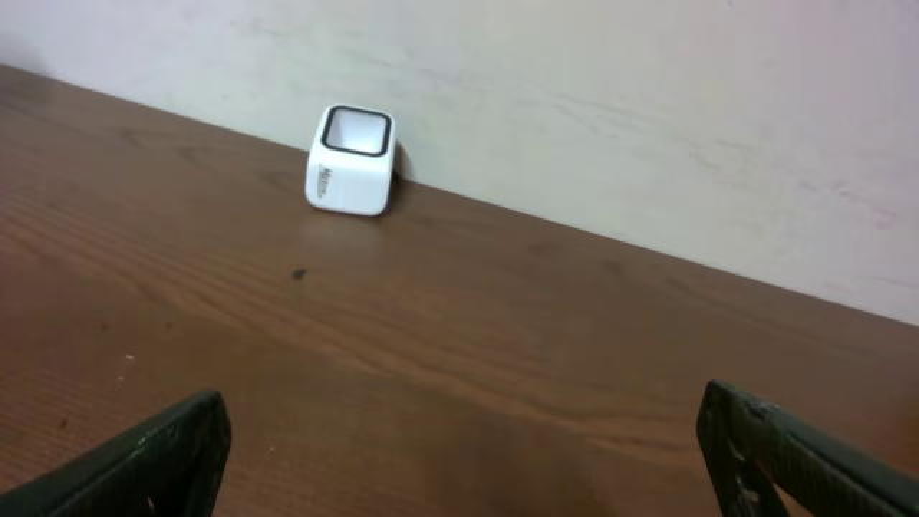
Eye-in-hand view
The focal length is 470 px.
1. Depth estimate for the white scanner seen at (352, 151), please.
Roughly 19.6 in
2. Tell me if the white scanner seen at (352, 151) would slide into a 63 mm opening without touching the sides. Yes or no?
No
